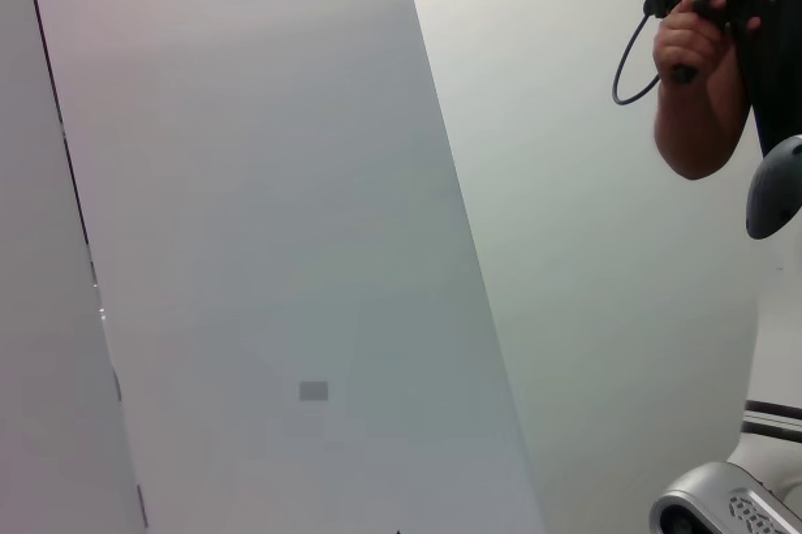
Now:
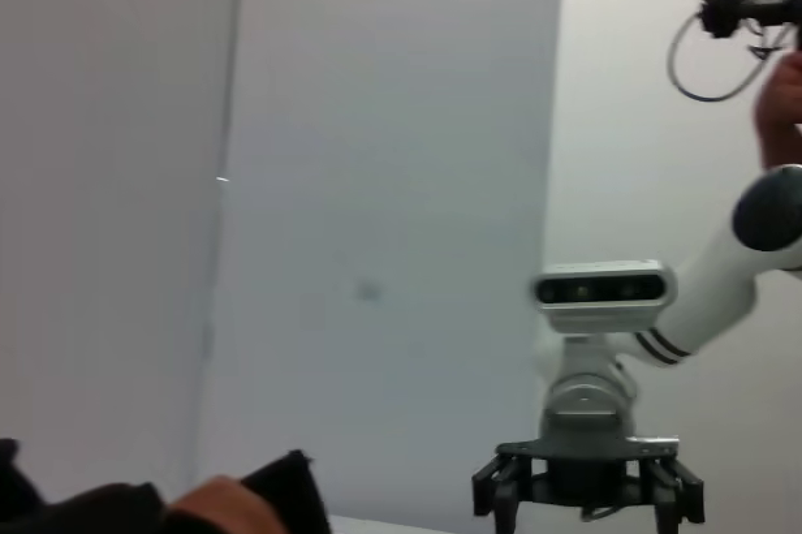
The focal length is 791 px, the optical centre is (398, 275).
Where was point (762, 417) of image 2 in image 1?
[697, 373]
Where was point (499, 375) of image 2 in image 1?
[473, 436]
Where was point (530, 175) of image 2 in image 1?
[439, 210]
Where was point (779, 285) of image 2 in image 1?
[672, 243]
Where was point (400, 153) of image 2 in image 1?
[291, 226]
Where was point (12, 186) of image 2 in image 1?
out of view
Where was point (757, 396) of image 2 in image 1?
[686, 355]
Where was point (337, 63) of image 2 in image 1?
[189, 146]
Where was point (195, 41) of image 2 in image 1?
[15, 166]
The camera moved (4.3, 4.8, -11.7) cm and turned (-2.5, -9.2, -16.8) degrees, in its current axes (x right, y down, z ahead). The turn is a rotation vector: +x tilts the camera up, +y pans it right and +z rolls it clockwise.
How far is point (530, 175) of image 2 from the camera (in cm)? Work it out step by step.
In image 1: (439, 210)
Lens distortion: small
Corrected for the turn = (439, 210) rotated by (2.5, 9.2, 16.8) degrees = (590, 208)
Disparity in x = 590 − 530 = 60 px
Pixels from centre = 590 − 398 = 192 px
Depth = (focal length × move right − pixels from centre × move ahead) ÷ disparity = (791 × 4.3 − 192 × (-11.7)) ÷ 60 = (3401.3 − (-2246.4)) ÷ 60 = 5647.7 ÷ 60 = 94.1 cm
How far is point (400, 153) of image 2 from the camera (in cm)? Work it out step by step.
In image 1: (291, 226)
Lens distortion: small
Corrected for the turn = (291, 226) rotated by (2.5, 9.2, 16.8) degrees = (440, 182)
Disparity in x = 440 − 400 = 40 px
Pixels from centre = 440 − 398 = 42 px
Depth = (focal length × move right − pixels from centre × move ahead) ÷ disparity = (791 × 4.3 − 42 × (-11.7)) ÷ 40 = (3401.3 − (-491.4)) ÷ 40 = 3892.7 ÷ 40 = 97.3 cm
